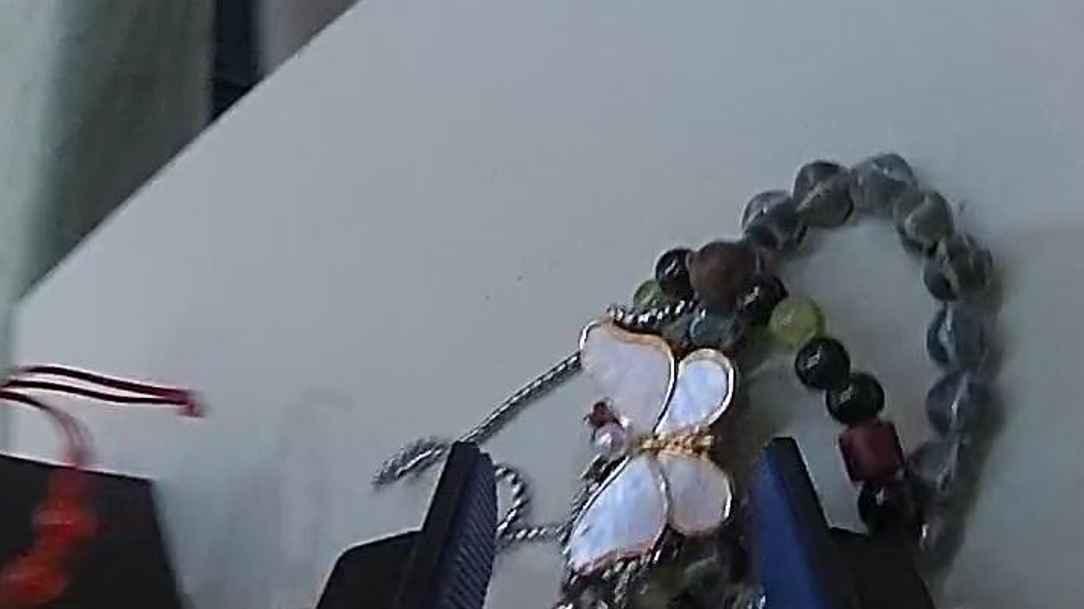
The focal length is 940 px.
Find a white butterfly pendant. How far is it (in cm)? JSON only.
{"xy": [668, 398], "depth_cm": 14.4}
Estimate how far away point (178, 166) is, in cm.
27.8
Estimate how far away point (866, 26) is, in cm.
15.5
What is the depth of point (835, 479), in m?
0.136
